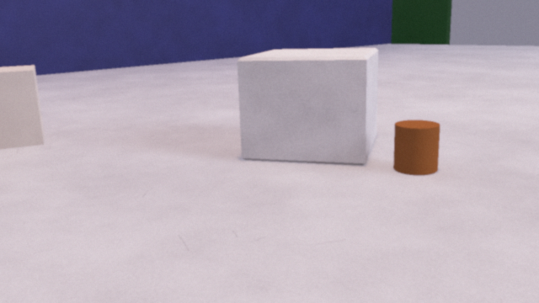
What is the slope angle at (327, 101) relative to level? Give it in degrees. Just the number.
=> 90
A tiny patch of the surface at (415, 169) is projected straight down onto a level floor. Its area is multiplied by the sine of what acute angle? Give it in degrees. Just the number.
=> 0
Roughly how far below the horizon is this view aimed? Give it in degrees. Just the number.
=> 14
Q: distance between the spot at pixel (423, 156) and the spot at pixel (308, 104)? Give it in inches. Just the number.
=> 2
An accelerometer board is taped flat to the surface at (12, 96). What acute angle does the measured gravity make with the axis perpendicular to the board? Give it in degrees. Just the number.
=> 90
